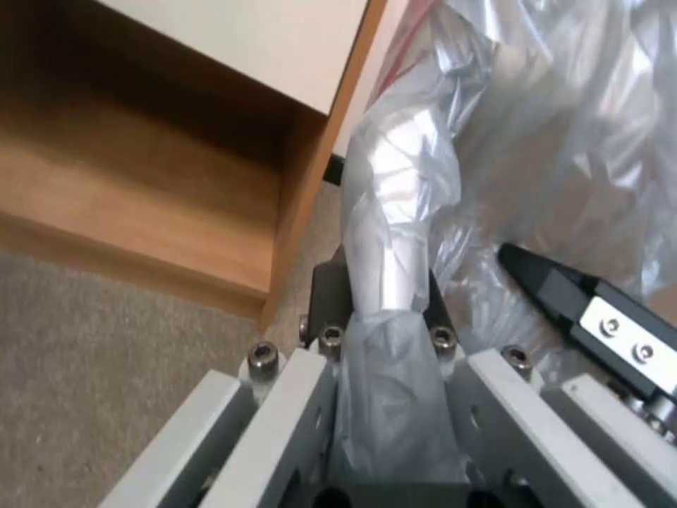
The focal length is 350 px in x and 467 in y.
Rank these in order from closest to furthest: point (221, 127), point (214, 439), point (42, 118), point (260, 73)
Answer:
1. point (214, 439)
2. point (260, 73)
3. point (42, 118)
4. point (221, 127)

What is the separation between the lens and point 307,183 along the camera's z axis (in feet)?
1.140

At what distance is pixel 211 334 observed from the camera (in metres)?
0.457

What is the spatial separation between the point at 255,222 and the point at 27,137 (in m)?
0.279

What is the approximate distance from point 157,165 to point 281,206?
0.177 meters

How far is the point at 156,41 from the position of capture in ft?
1.792

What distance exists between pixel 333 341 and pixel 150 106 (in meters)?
0.543

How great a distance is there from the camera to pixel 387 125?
11.9 centimetres

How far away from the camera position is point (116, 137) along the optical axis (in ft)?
1.528

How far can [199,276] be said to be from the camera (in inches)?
16.72

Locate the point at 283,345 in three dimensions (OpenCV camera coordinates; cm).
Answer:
(-7.8, 10.1, 49.9)

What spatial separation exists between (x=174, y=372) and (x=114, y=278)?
0.398 feet

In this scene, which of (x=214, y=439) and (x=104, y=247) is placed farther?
(x=104, y=247)

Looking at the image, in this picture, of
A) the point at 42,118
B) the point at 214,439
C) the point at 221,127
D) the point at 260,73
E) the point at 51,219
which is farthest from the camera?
the point at 221,127

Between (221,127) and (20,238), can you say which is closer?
(20,238)

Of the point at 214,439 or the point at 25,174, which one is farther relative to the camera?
the point at 25,174

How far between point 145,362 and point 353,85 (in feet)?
1.116

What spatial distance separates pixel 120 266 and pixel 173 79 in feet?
0.925

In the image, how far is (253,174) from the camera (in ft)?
1.784

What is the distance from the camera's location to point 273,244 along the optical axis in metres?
0.487

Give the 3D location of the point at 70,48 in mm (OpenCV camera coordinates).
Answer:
(-405, -234, 515)

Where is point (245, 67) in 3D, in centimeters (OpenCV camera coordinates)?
(-7.5, -11.5, 28.0)

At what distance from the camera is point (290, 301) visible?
543 mm
